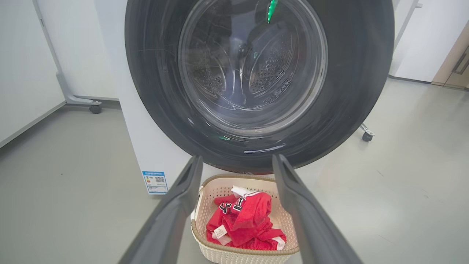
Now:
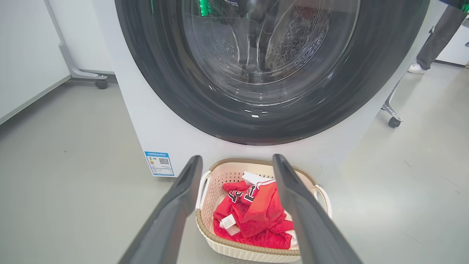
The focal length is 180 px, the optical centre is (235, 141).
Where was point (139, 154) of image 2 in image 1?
[134, 174]
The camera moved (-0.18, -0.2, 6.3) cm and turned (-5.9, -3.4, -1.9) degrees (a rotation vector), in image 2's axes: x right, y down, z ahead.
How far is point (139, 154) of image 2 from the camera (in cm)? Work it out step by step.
Match in image 1: (134, 174)
Lens distortion: small
Corrected for the turn = (134, 174) rotated by (5.9, 3.4, 1.9) degrees = (148, 151)
Shift in x = 148 - 139 = 9 px, too small to triangulate
Depth ≈ 56.0 cm
